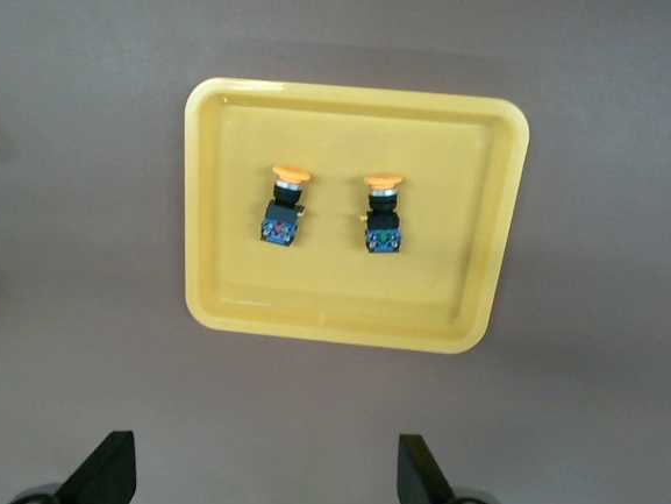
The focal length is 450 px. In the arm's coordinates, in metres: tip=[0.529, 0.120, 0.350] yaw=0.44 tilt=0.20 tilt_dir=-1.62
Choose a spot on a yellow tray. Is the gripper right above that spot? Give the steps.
Yellow tray: at (421, 297)
Where the gripper would land: (318, 243)
Error right in the image ≈ 0.117 m
Error up in the image ≈ -0.062 m
Image right, in the arm's axes = (cos(yaw), sin(yaw)) = (cos(0.44), sin(0.44)) = (0.905, 0.426)
Image up, in the arm's axes = (-sin(yaw), cos(yaw)) = (-0.426, 0.905)
Move = error right × image right + error up × image up = 0.117 × (0.905, 0.426) + (-0.062) × (-0.426, 0.905) = (0.132, -0.006) m
Goal = tip + move = (0.529, 0.120) + (0.132, -0.006) = (0.661, 0.114) m
Length of the move = √(0.132² + (-0.006)²) = 0.132 m
Lined up (within 0.02 m)? 0.132 ≥ 0.02, so no
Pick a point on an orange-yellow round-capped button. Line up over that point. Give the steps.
Orange-yellow round-capped button: at (294, 175)
Where the gripper would land: (318, 243)
Error right in the image ≈ -0.023 m
Error up in the image ≈ 0.076 m
Image right, in the arm's axes = (cos(yaw), sin(yaw)) = (cos(0.44), sin(0.44)) = (0.905, 0.426)
Image up, in the arm's axes = (-sin(yaw), cos(yaw)) = (-0.426, 0.905)
Move = error right × image right + error up × image up = -0.023 × (0.905, 0.426) + 0.076 × (-0.426, 0.905) = (-0.053, 0.059) m
Goal = tip + move = (0.529, 0.120) + (-0.053, 0.059) = (0.476, 0.179) m
Length of the move = √((-0.053)² + 0.059²) = 0.079 m
Lined up already (within 0.02 m)? 0.079 ≥ 0.02, so no
